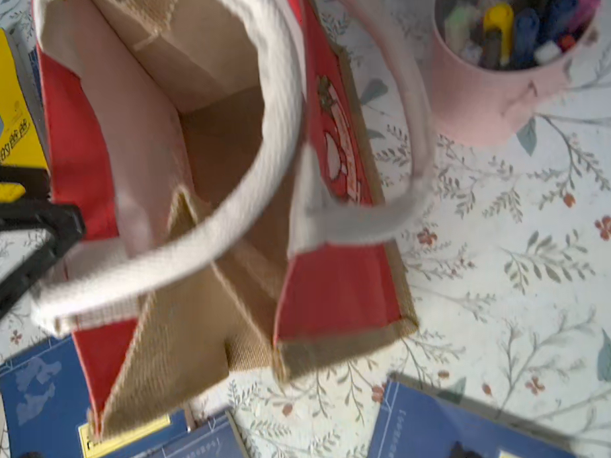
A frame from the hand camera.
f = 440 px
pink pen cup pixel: x=498, y=90
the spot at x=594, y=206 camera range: 14.9 inches.
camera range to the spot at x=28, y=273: 6.9 inches.
